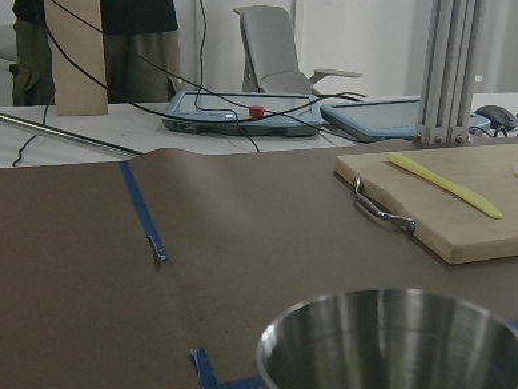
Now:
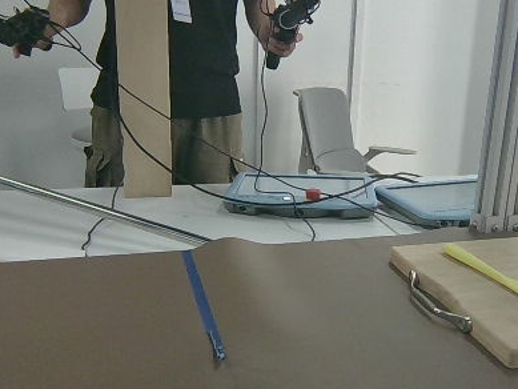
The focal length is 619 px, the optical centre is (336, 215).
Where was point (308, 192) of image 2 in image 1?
[251, 109]
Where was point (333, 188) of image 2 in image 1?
[277, 106]
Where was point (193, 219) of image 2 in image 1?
[131, 136]
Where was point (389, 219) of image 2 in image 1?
[334, 136]
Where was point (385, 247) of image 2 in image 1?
[330, 156]
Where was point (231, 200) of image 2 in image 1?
[170, 117]
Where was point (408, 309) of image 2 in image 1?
[352, 213]
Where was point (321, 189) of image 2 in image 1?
[265, 107]
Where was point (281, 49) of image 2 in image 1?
out of view
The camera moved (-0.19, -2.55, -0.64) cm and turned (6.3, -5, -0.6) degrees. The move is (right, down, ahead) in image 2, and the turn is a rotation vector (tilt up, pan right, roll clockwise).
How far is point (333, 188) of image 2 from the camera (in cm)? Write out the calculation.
In image 1: (277, 106)
Lens distortion: small
Corrected for the turn = (277, 106) rotated by (-6.3, 5, 0.6) degrees = (332, 175)
Shift in y = 175 - 188 = -13 px
Pixels from centre = 175 - 215 = -40 px
Depth = (focal length * move down - pixels from centre * move ahead) / shift = (619 * (-2.55) - (-40) * (-0.64)) / (-13) = (-1578.45 - 25.6) / (-13) = -1604.05 / (-13) = 123.4 cm
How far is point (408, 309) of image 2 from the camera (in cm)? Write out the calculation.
In image 1: (352, 213)
Lens distortion: small
Corrected for the turn = (352, 213) rotated by (-6.3, 5, 0.6) degrees = (406, 282)
Shift in y = 282 - 309 = -27 px
Pixels from centre = 282 - 215 = 67 px
Depth = (focal length * move down - pixels from centre * move ahead) / shift = (619 * (-2.55) - 67 * (-0.64)) / (-27) = (-1578.45 - (-42.88)) / (-27) = -1535.57 / (-27) = 56.9 cm
